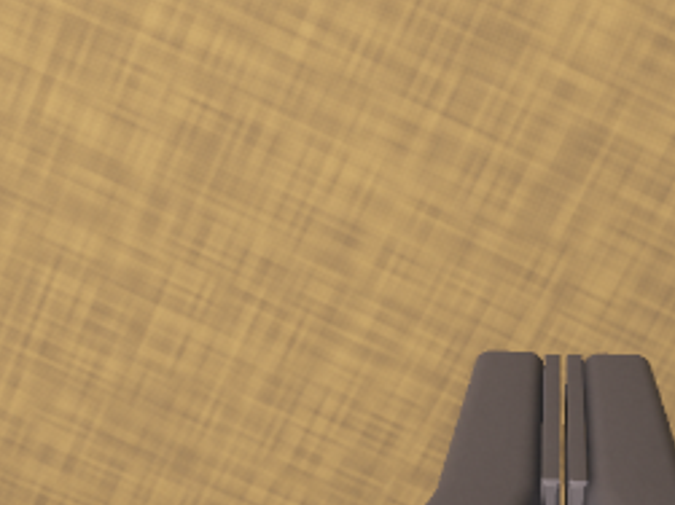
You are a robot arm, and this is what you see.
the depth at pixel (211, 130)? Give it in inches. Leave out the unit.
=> 8.6
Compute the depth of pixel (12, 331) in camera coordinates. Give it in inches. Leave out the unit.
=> 9.5
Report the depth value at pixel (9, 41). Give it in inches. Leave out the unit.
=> 8.6
